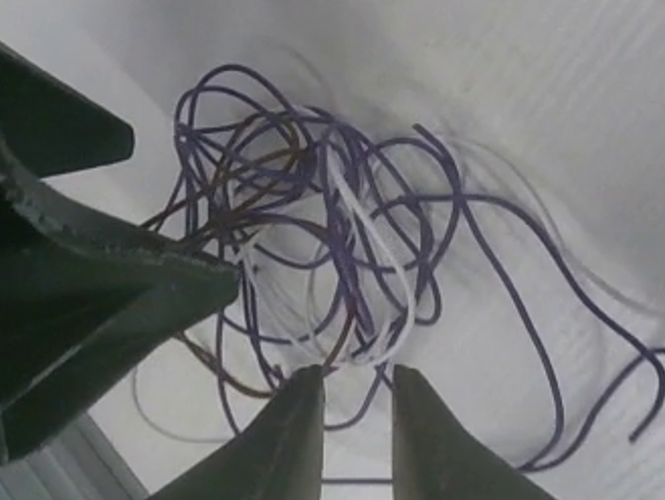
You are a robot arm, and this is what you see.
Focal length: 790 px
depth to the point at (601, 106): 20 centimeters
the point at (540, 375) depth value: 21 centimeters
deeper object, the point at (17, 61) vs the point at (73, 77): the point at (73, 77)
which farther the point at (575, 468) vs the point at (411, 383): the point at (575, 468)
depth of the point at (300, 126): 25 centimeters
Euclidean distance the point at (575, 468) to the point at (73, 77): 23 centimeters
